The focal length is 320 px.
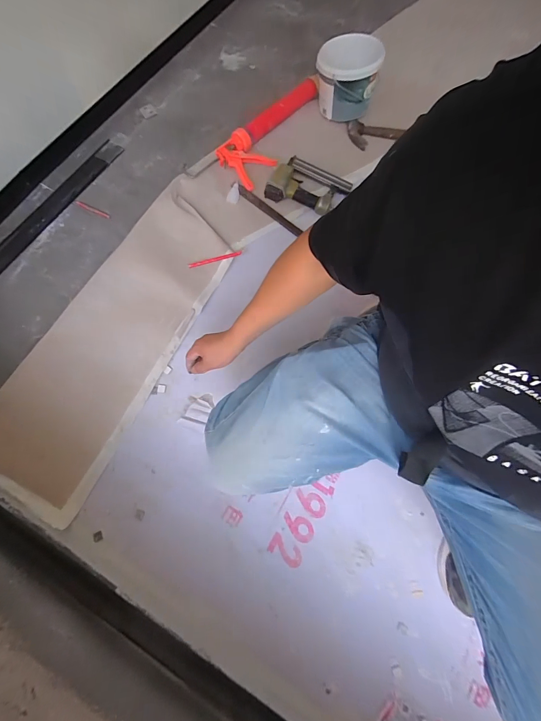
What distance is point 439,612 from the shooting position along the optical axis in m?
0.777

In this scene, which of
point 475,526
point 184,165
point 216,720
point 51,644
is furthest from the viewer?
point 184,165

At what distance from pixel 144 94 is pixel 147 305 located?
743mm

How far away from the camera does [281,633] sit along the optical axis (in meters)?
0.729

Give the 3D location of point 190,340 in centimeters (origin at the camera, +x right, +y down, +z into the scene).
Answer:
(-21.5, -6.4, 79.7)

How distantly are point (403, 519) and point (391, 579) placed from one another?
121 mm

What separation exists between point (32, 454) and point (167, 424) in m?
0.315

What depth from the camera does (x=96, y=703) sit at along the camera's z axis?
1.769 ft

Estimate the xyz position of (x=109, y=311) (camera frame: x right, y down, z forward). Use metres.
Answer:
(-0.414, -0.135, 0.758)

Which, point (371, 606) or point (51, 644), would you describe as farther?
point (371, 606)

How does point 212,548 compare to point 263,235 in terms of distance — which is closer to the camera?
point 212,548

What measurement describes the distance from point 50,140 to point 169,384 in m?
0.787

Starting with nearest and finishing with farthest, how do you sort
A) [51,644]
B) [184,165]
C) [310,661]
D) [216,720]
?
1. [51,644]
2. [216,720]
3. [310,661]
4. [184,165]

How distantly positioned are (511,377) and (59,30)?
167.4 centimetres

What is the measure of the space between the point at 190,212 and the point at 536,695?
3.376 feet

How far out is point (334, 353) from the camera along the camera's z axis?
51.6 cm

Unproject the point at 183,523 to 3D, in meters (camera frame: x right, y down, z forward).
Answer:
(-0.203, 0.347, 0.742)

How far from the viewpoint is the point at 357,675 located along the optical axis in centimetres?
73.5

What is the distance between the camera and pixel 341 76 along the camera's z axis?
82.6 cm

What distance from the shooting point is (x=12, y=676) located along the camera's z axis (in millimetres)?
489

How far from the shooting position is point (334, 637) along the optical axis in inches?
29.23

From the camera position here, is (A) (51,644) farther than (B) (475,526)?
Yes

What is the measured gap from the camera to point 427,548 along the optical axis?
792mm
